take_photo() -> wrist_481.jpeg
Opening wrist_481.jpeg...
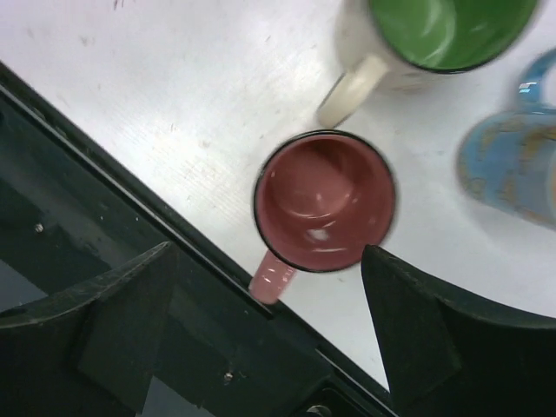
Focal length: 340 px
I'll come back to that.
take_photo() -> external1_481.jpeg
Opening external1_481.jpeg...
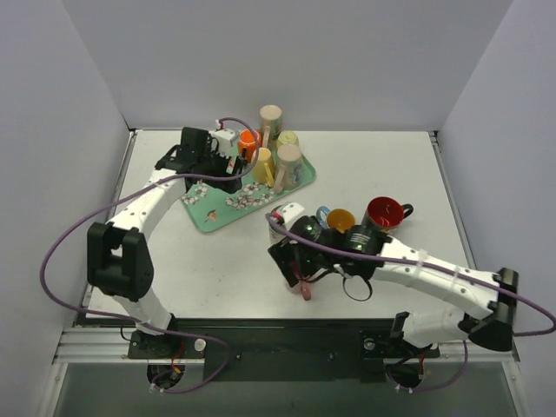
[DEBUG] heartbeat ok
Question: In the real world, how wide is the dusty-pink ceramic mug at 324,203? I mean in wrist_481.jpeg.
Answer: 8.3 centimeters.

